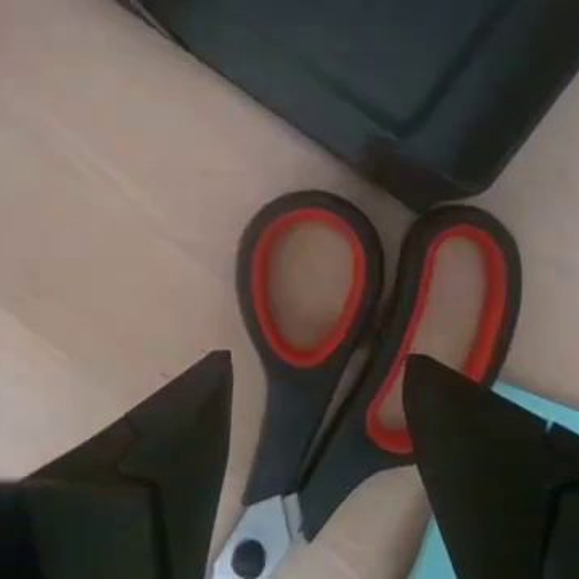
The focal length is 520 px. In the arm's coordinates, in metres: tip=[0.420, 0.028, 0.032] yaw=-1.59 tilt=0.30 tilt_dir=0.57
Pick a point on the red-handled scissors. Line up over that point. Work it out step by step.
Red-handled scissors: pixel (369, 322)
Going straight down, the gripper lands at: (328, 346)
Offset right in the image: about 0.011 m
Offset up in the image: about 0.006 m
Image right, in the arm's axes = (cos(yaw), sin(yaw)) = (cos(-1.59), sin(-1.59)) = (-0.019, -1.000)
Image up, in the arm's axes = (-sin(yaw), cos(yaw)) = (1.000, -0.019)
Move = offset right * image right + offset up * image up = 0.011 * (-0.019, -1.000) + 0.006 * (1.000, -0.019) = (0.006, -0.011) m
Target = tip + move = (0.420, 0.028) + (0.006, -0.011) = (0.426, 0.017) m
Distance to move = sqrt(0.006^2 + (-0.011)^2) = 0.013 m
Already lined up (within 0.02 m)? 0.013 < 0.02, so yes
